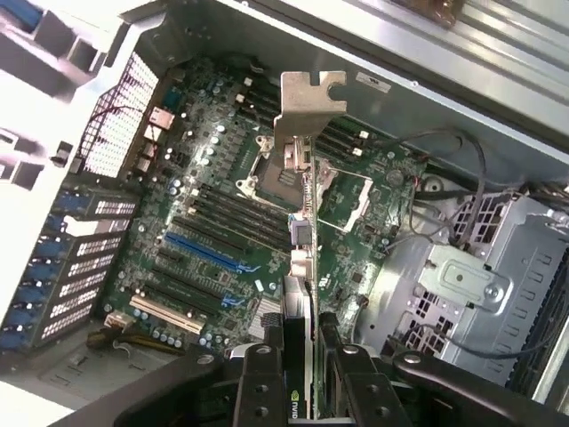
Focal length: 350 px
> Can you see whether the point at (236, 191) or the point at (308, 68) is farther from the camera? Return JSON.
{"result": "point at (236, 191)"}
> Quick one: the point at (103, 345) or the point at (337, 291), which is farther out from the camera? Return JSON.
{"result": "point at (337, 291)"}
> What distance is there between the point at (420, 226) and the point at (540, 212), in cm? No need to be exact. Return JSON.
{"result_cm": 12}
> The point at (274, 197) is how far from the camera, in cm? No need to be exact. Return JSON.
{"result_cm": 40}
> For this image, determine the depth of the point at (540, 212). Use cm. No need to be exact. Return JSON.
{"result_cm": 33}
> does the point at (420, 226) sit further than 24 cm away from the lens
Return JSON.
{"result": true}
